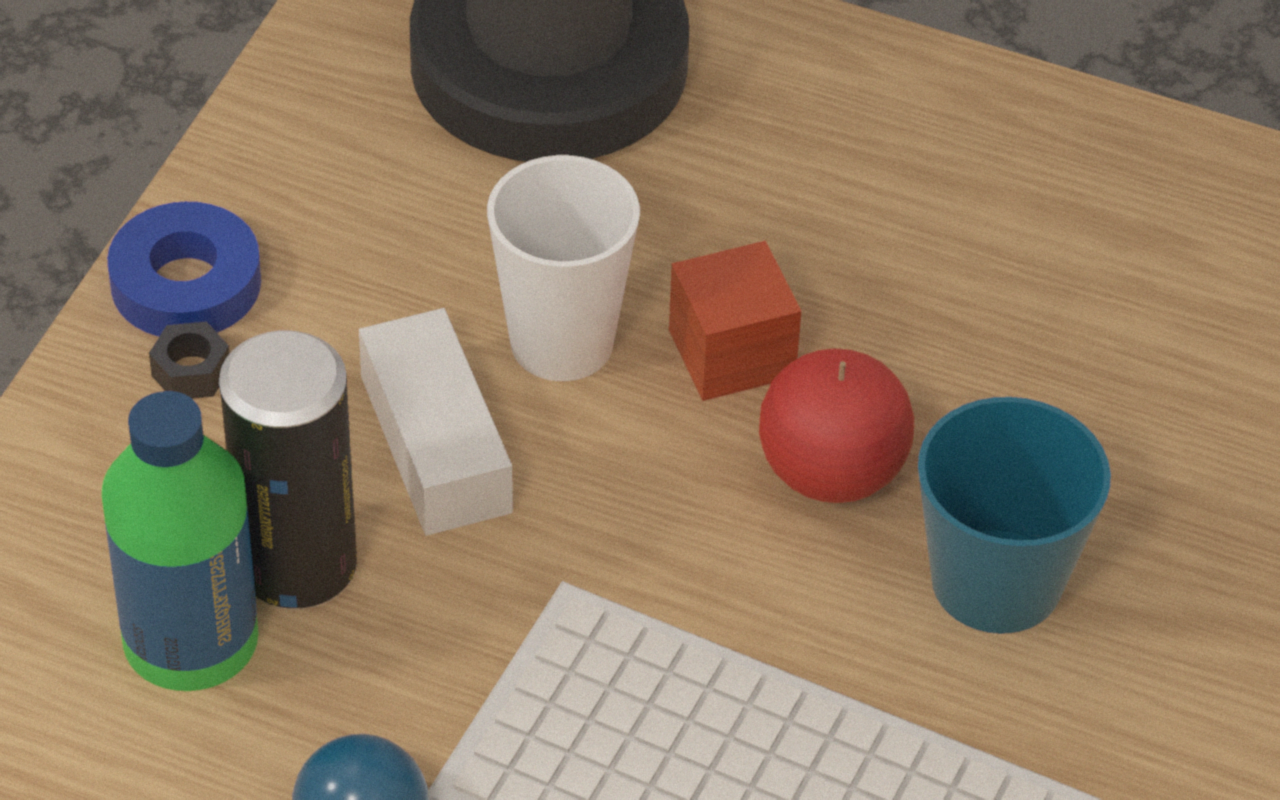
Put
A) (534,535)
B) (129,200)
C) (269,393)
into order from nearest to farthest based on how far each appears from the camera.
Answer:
(269,393) < (534,535) < (129,200)

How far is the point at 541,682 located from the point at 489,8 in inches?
14.55

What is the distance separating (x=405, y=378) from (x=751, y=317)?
160mm

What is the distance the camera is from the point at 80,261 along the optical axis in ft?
8.453

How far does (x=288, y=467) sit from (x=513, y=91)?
31.4cm

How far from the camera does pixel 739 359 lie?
1683 millimetres

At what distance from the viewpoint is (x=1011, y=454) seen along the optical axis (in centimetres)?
161.7

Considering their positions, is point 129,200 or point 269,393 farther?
point 129,200

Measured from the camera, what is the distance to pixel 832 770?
5.064ft

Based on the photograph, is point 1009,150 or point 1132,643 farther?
point 1009,150

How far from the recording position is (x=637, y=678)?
61.90 inches

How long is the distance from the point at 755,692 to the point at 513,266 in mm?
225

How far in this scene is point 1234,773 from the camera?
156.8cm

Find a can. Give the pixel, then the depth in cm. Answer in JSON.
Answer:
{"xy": [293, 465], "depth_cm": 153.2}

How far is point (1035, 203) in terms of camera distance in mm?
1785

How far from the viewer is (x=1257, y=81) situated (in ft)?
8.929

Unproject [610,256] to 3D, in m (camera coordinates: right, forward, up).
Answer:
(-0.013, 1.634, 0.064)

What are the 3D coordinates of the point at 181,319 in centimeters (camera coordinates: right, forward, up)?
(-21.4, 170.4, 3.8)
